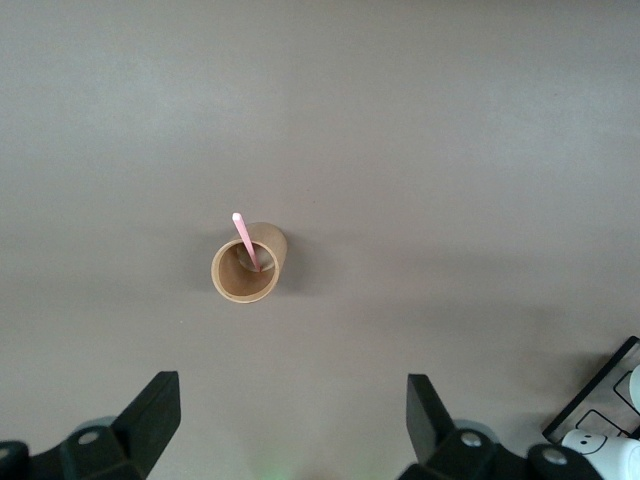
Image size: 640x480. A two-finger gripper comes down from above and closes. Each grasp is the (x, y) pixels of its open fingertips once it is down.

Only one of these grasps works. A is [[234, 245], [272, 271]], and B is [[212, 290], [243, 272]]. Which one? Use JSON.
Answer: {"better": "B", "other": "too_narrow"}

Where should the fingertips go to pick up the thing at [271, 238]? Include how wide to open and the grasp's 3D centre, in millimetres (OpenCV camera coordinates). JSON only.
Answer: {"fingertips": [[222, 237], [285, 278]], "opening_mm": 90, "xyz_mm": [-83, 20, 468]}

